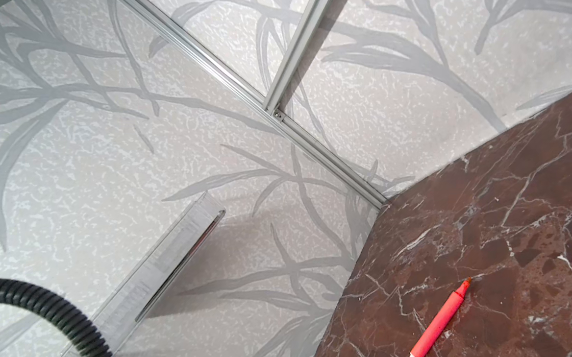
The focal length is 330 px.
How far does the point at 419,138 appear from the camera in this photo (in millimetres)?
717

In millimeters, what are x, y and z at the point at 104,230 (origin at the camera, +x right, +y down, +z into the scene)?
(-362, 102, 716)

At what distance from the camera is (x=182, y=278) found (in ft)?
2.379

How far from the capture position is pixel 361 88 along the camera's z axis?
71.8 centimetres

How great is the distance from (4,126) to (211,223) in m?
0.440

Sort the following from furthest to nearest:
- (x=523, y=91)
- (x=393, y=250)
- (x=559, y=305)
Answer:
(x=393, y=250)
(x=523, y=91)
(x=559, y=305)

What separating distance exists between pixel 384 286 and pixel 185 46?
0.730 metres

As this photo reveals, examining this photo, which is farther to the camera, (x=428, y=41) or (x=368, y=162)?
(x=368, y=162)

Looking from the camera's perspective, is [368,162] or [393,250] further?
[368,162]

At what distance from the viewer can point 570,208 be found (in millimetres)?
328

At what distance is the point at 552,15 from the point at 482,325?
16.41 inches

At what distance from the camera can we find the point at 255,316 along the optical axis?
0.738 metres

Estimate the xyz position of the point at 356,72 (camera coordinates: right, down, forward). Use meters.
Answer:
(0.151, -0.204, 0.698)

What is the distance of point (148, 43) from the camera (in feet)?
2.930

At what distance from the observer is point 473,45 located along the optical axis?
1.745 ft

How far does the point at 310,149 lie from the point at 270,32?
0.950 ft

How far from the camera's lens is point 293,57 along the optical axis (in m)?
0.725

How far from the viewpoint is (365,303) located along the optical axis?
24.26 inches

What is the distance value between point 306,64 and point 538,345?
2.124 ft

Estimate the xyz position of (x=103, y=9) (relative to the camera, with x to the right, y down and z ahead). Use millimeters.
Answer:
(-424, -371, 888)

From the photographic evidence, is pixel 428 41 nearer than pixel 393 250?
Yes

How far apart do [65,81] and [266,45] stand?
0.437 metres

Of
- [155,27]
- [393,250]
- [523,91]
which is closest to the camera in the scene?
[523,91]
